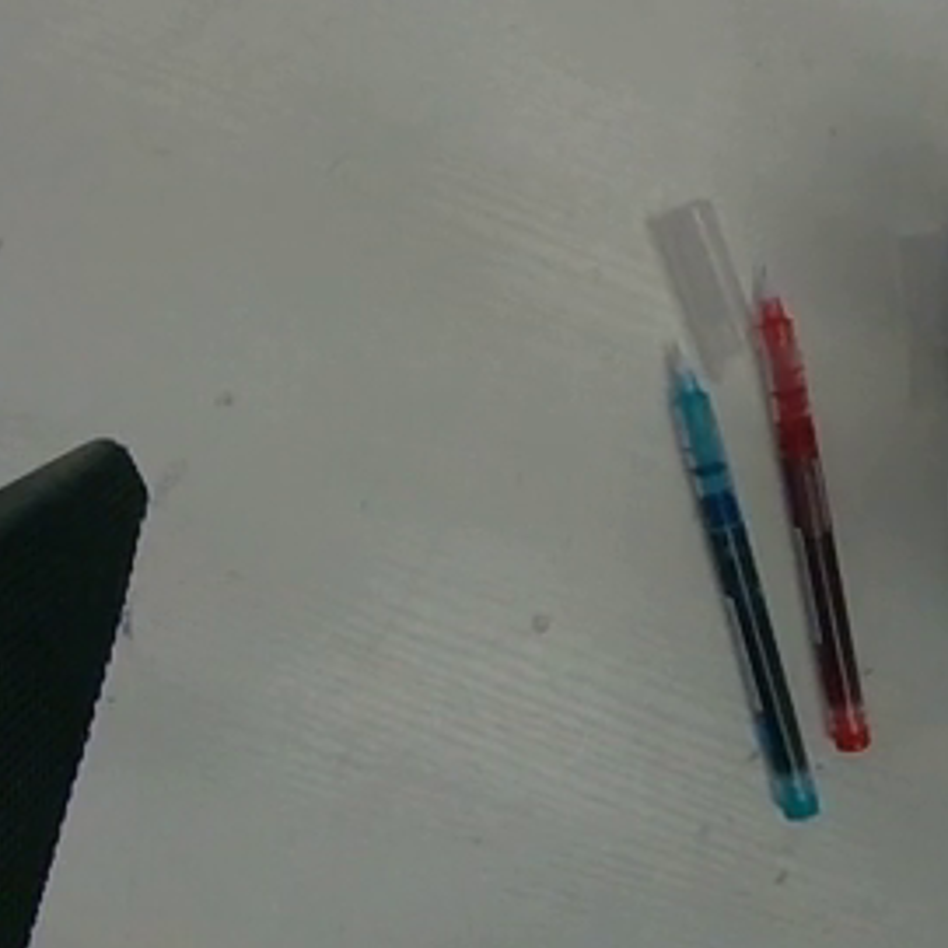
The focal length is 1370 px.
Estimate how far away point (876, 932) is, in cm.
35.0
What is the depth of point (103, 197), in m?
0.314
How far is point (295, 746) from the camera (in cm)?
32.1
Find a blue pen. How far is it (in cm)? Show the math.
Position in the image: (697, 425)
Opposite edges: (677, 350), (801, 817)
Span in the image = sqrt((801 - 677)^2 + (817 - 350)^2) = 483 px
True span: about 12.1 cm
Depth = focal length * true span / span in the image = 1370 * 12.1 / 483 = 34.3 cm
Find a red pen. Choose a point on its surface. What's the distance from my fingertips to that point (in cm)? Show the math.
Where the fingertips would meet: at (530, 540), depth: about 14.8 cm
Red pen: at (774, 330), depth: about 34.3 cm
Forward = object depth - fingertip depth = 34.3 - 14.8 = 19.5 cm
Right of the fingertips: about 5.1 cm
Down from the fingertips: about -2.1 cm
Total distance = sqrt(forward^2 + right^2 + down^2) = sqrt(19.5^2 + 5.1^2 + (-2.1)^2) = 20.3 cm
